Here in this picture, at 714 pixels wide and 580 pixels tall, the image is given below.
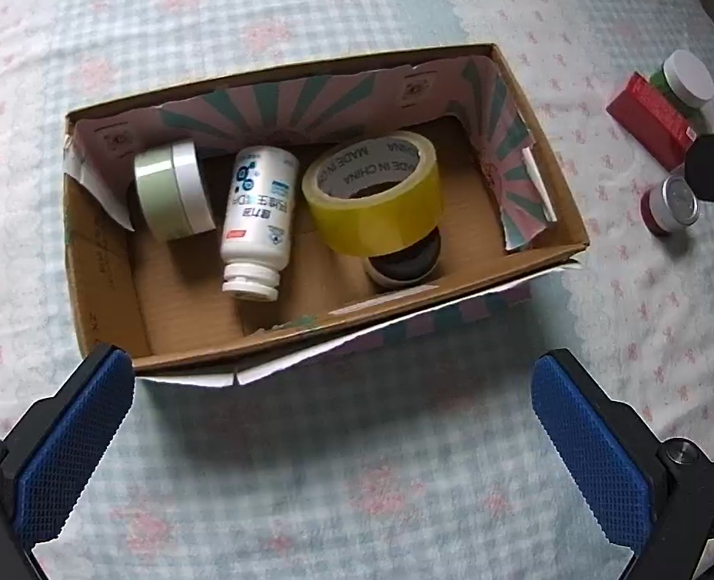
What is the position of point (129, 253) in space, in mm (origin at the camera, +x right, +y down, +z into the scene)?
(-174, -24, 333)

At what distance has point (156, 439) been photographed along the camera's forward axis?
313mm

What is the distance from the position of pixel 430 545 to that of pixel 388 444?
0.09m

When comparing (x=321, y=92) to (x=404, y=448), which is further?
(x=404, y=448)

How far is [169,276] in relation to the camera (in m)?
0.34

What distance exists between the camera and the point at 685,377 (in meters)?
0.37

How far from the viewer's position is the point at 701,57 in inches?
18.12

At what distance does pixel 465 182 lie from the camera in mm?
384

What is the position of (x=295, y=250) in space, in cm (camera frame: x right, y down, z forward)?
(-4.6, -2.9, 35.5)

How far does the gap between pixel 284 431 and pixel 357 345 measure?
81mm

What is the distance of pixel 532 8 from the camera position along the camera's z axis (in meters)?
0.44

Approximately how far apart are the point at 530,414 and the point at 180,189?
30.9 centimetres

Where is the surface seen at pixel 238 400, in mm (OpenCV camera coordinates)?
(-83, 81, 328)

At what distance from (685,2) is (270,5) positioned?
2.047 feet

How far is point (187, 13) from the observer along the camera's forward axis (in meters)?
0.38

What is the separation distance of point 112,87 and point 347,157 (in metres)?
0.23

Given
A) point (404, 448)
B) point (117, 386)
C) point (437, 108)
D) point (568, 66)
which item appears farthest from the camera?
point (568, 66)

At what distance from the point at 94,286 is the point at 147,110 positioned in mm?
119

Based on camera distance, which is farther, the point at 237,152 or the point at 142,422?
the point at 237,152

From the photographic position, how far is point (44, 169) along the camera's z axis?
0.34 meters

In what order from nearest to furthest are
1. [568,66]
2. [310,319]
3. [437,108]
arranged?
1. [310,319]
2. [437,108]
3. [568,66]

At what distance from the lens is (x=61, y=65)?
0.36m
